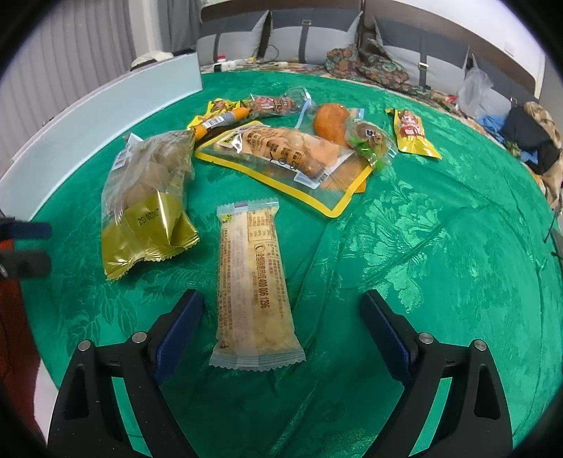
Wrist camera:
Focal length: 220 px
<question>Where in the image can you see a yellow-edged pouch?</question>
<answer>[292, 165]</answer>
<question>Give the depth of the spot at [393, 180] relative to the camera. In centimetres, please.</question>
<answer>17.6 cm</answer>
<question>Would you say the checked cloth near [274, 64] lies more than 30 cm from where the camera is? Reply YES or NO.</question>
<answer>not in view</answer>
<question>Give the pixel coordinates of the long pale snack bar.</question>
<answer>[253, 285]</answer>
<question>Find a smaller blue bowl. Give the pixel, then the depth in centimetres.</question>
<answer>smaller blue bowl not visible</answer>
